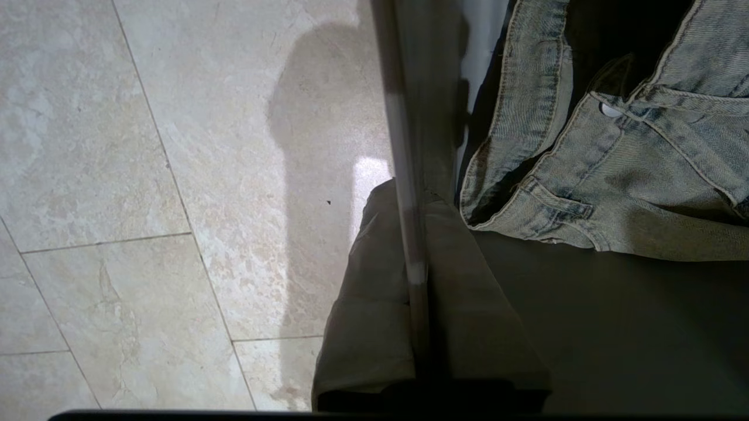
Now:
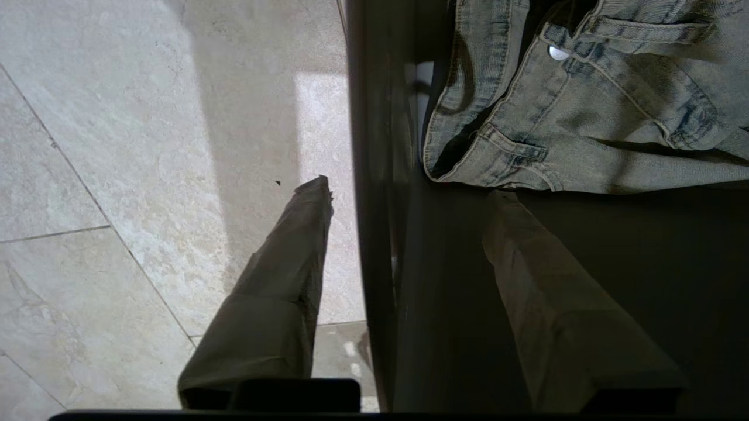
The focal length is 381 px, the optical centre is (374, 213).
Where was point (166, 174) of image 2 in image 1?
[244, 191]
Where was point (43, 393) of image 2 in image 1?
[89, 395]
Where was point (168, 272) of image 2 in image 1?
[227, 276]
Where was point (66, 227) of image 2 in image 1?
[157, 232]
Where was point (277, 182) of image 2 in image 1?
[328, 202]
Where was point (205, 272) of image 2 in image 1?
[257, 278]
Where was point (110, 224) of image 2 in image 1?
[191, 231]
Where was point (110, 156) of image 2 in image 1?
[206, 176]
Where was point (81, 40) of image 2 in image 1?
[208, 92]
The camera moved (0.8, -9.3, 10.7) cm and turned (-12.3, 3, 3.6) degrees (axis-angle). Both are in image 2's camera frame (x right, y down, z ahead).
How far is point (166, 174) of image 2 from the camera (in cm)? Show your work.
In image 1: (244, 191)
Lens distortion: small
With the camera's turn undone = (244, 191) rotated by (12.3, -3, -3.6) degrees = (212, 115)
Disparity in y = 115 - 174 = -59 px
Pixels from centre = 115 - 213 = -98 px
Depth = (focal length × move down - pixels from centre × move ahead) / disparity = (381 × (-9.3) - (-98) × 10.7) / (-59) = (-3543.3 - (-1048.6)) / (-59) = -2494.7 / (-59) = 42.3 cm
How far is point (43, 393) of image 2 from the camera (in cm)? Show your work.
In image 1: (89, 395)
Lens distortion: small
With the camera's turn undone = (89, 395) rotated by (12.3, -3, -3.6) degrees = (90, 324)
Disparity in y = 324 - 393 = -69 px
Pixels from centre = 324 - 213 = 111 px
Depth = (focal length × move down - pixels from centre × move ahead) / disparity = (381 × (-9.3) - 111 × 10.7) / (-69) = (-3543.3 - 1187.7) / (-69) = -4731 / (-69) = 68.6 cm
